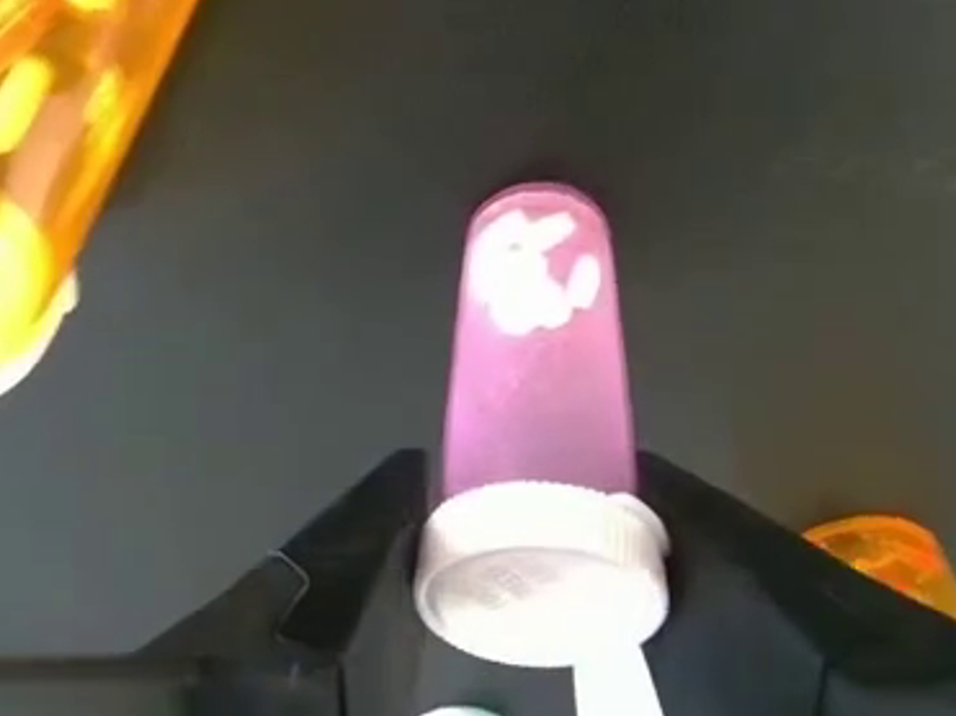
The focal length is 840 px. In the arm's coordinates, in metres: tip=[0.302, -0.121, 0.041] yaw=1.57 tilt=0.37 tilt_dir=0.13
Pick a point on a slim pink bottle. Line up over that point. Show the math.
Slim pink bottle: pixel (534, 395)
Going straight down, the gripper lands at: (527, 484)
Offset right in the picture ≈ -0.001 m
Offset up in the picture ≈ 0.020 m
Picture right, in the arm's axes = (cos(yaw), sin(yaw)) = (cos(1.57), sin(1.57)) = (0.001, 1.000)
Picture up, in the arm's axes = (-sin(yaw), cos(yaw)) = (-1.000, 0.001)
Move = offset right × picture right + offset up × picture up = -0.001 × (0.001, 1.000) + 0.020 × (-1.000, 0.001) = (-0.020, -0.001) m
Target = tip + move = (0.302, -0.121) + (-0.020, -0.001) = (0.282, -0.122) m
Length of the move = √((-0.020)² + (-0.001)²) = 0.02002 m
Lined up before the move (within 0.02 m)? 0.02002 ≥ 0.02, so no
